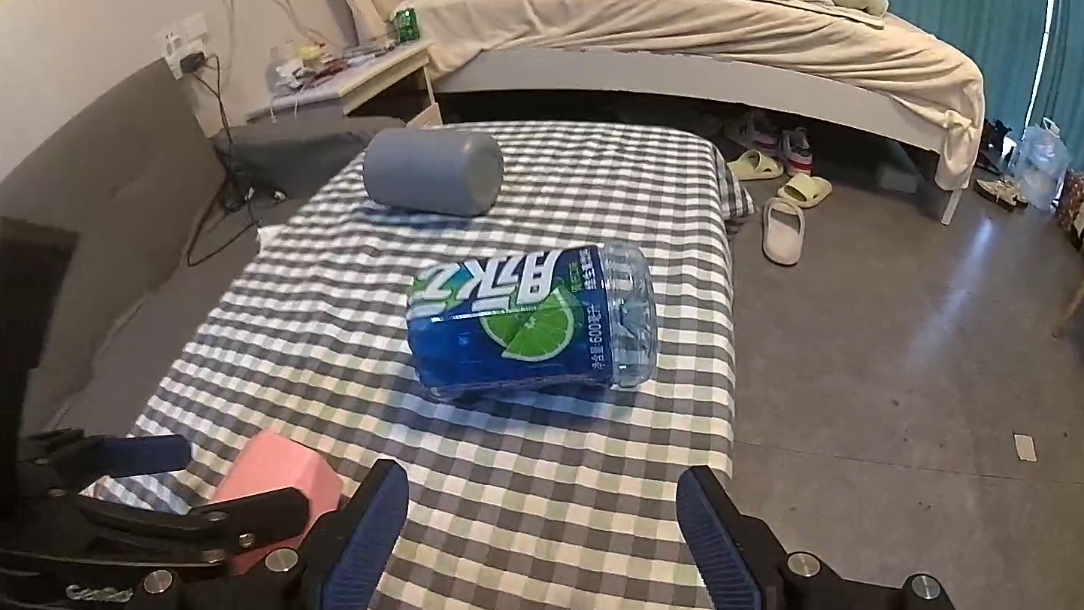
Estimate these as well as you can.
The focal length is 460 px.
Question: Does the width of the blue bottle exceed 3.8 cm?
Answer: Yes.

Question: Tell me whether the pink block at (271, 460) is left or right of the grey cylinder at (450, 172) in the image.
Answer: Left.

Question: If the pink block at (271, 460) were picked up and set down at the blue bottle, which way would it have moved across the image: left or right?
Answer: Right.

